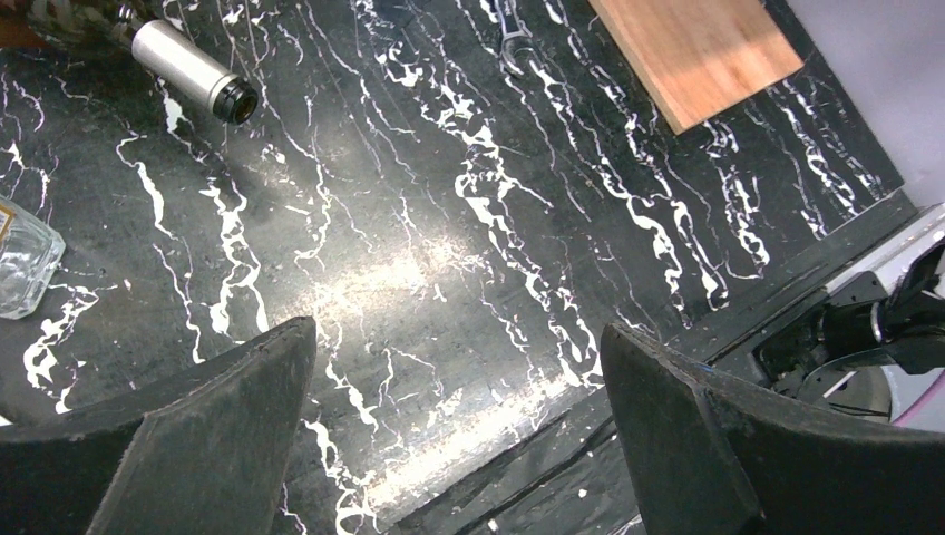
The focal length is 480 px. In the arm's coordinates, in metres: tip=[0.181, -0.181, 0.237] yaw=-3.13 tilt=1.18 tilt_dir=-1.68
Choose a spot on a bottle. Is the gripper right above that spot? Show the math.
Bottle: pixel (30, 242)
Where the gripper would land: (374, 377)
Offset right in the picture ≈ -0.219 m
Offset up in the picture ≈ 0.075 m
Picture right, in the arm's axes = (cos(yaw), sin(yaw)) = (cos(-3.13), sin(-3.13)) = (-1.000, -0.012)
Picture up, in the arm's axes = (-sin(yaw), cos(yaw)) = (0.012, -1.000)
Move = offset right * picture right + offset up * picture up = -0.219 * (-1.000, -0.012) + 0.075 * (0.012, -1.000) = (0.220, -0.072) m
Target = tip + move = (0.181, -0.181) + (0.220, -0.072) = (0.401, -0.253) m
Distance to move = sqrt(0.220^2 + (-0.072)^2) = 0.231 m
Lined up (within 0.02 m)? 0.231 >= 0.02, so no
